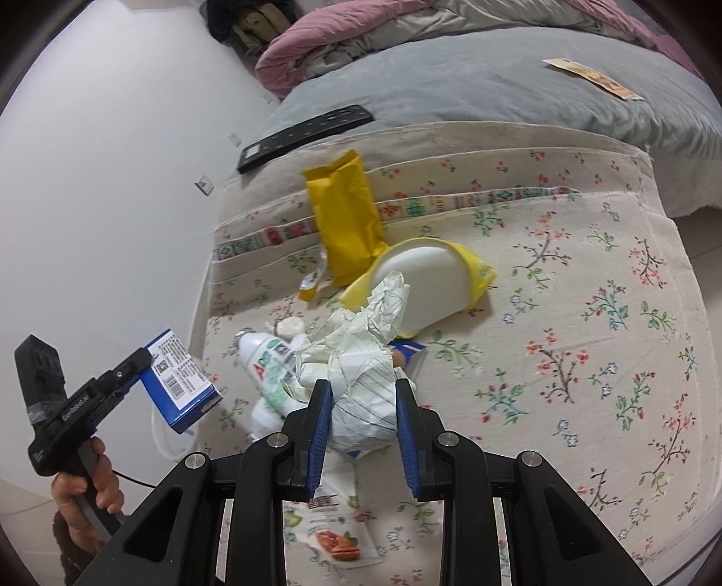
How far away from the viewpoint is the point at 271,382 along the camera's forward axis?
0.223 meters

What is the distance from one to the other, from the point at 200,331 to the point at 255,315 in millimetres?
680

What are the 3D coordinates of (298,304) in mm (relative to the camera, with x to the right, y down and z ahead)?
(-73, -14, 313)

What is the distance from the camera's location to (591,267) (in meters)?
0.186

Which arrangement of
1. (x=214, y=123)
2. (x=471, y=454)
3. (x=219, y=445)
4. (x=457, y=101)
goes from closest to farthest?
1. (x=471, y=454)
2. (x=457, y=101)
3. (x=219, y=445)
4. (x=214, y=123)

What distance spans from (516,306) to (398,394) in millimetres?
157

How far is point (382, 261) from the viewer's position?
192mm

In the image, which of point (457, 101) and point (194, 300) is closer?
point (457, 101)

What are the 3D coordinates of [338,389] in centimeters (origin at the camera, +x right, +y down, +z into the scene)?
(-1.1, 3.2, 12.0)

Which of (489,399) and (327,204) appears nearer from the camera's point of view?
(489,399)

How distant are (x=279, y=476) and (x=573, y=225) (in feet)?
0.981

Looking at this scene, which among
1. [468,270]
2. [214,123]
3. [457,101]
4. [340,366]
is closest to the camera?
[340,366]

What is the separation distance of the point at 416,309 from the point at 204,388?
0.191 m

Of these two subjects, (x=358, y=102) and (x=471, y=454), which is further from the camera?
(x=358, y=102)

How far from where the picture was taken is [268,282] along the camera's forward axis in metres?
0.318

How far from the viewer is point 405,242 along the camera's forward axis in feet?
0.616

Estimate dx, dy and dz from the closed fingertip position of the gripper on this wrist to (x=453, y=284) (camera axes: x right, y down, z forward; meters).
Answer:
(0.065, -0.060, 0.065)

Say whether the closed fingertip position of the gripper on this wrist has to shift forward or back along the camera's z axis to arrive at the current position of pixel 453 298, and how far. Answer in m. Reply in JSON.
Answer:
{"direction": "forward", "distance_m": 0.074}

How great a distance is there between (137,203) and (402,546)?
3.711 feet

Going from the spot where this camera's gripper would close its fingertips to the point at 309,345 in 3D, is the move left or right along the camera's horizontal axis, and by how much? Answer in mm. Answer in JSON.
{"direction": "left", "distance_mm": 28}

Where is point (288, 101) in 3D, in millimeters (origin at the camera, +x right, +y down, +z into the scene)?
(-165, -482, 468)

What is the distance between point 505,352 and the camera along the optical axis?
0.650 feet

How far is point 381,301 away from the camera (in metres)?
0.138

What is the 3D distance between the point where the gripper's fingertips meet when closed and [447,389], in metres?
0.103

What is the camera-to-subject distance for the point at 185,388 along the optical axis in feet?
0.667

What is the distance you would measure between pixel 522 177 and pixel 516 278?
10.5cm

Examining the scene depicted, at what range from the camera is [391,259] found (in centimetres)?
19.1
